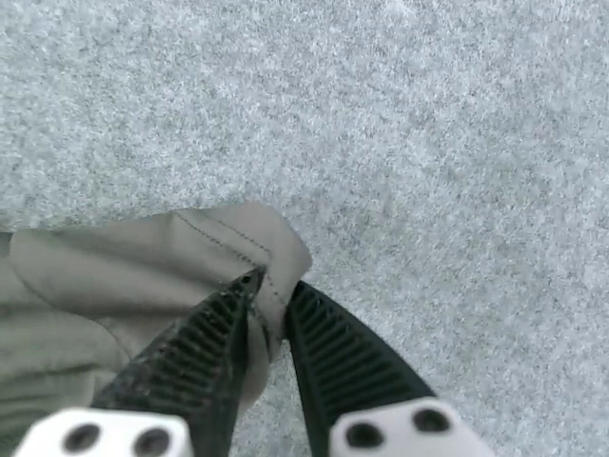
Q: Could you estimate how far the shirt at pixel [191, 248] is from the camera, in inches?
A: Approx. 6.7 inches
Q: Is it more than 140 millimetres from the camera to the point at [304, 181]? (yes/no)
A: Yes
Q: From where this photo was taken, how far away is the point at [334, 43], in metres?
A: Approx. 0.210 metres
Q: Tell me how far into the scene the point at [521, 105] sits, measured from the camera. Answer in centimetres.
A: Approx. 22.9 centimetres
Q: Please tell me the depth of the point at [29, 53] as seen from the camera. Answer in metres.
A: Approx. 0.192 metres
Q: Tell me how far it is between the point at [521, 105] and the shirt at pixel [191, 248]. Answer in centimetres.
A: Approx. 18.5 centimetres
